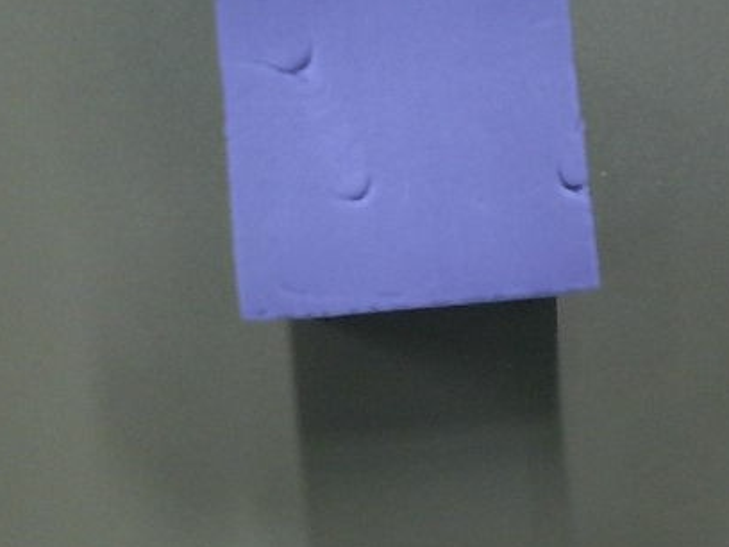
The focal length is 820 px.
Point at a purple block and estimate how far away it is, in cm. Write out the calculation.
Pixel: (406, 122)
Endpoints: (227, 149), (579, 117)
Span in pixels = √((579 - 227)² + (149 - 117)²) = 353 px
Real span ≈ 6.0 cm
Distance from the camera = focal length · real span / span in pixels = 820 · 6.0 / 353 = 13.9 cm
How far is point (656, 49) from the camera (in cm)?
20.1
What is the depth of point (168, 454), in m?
0.199
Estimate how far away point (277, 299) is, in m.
0.139
